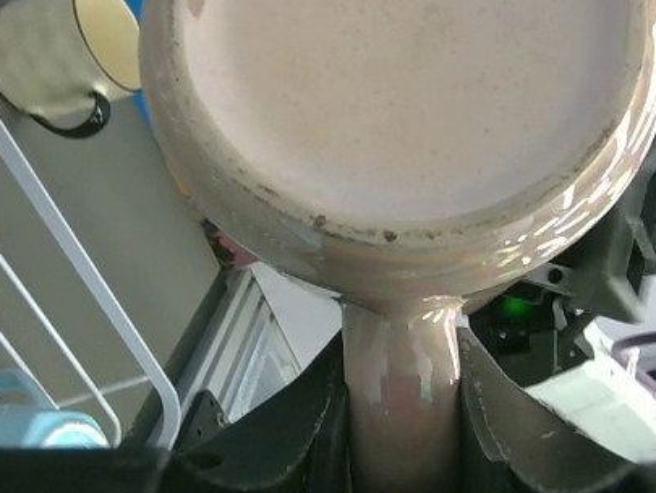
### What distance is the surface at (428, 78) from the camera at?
0.099 m.

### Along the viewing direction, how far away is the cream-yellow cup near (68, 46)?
0.459 m.

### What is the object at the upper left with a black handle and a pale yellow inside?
A cup

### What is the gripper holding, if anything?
It is holding a shiny, pinkish ceramic piece by its handle.

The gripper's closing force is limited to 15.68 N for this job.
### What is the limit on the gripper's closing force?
15.68 N

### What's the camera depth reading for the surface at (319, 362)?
0.117 m.

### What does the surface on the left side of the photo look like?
It is a plain, flat grey surface.

